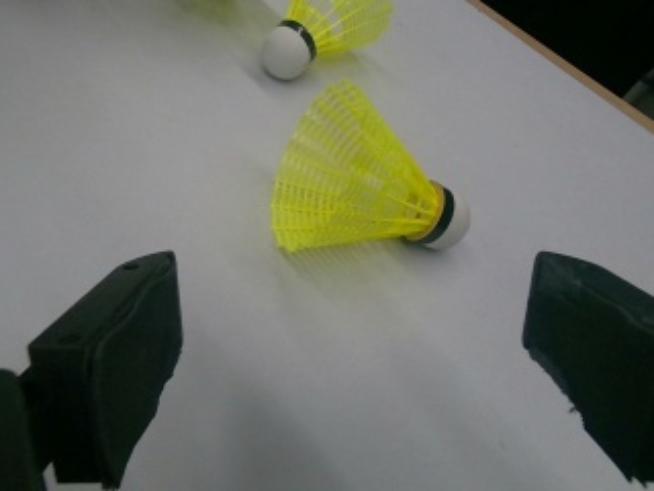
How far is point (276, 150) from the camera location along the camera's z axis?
0.212 metres

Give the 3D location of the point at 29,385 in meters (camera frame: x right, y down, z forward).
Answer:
(-0.041, 0.019, 0.059)

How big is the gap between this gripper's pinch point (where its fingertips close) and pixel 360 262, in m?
0.072

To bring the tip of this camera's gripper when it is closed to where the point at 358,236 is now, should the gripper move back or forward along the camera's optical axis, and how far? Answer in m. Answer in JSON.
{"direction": "forward", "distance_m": 0.056}

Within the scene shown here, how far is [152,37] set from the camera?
0.237 m

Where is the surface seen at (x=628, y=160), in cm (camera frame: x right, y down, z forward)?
(21.7, -6.1, 32.4)

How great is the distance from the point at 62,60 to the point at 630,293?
9.30 inches

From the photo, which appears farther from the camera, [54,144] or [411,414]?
[54,144]

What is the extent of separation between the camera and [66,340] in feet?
0.199

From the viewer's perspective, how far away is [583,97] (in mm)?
375

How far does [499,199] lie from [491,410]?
0.405 ft

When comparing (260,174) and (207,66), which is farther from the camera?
(207,66)

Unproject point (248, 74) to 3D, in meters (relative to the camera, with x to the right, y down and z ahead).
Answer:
(-0.043, -0.094, 0.243)

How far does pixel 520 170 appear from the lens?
26.9 cm

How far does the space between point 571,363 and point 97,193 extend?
0.526 feet

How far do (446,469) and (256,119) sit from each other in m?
0.172

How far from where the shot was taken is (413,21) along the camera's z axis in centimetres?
36.6

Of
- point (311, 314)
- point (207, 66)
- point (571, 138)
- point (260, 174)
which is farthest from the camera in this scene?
point (571, 138)

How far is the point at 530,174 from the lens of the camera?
270 mm

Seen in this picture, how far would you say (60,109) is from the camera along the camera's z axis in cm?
18.4

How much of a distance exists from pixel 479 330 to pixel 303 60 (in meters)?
0.163

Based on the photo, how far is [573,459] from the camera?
0.159 metres

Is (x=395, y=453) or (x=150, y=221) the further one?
(x=150, y=221)

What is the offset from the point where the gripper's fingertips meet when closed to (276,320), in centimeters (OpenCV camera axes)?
(-2.4, 2.0, 4.3)

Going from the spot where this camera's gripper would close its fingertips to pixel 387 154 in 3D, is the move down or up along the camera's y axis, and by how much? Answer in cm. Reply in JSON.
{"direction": "up", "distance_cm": 3.9}

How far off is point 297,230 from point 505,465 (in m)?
0.110

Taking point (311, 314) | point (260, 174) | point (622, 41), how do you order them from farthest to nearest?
point (622, 41)
point (260, 174)
point (311, 314)
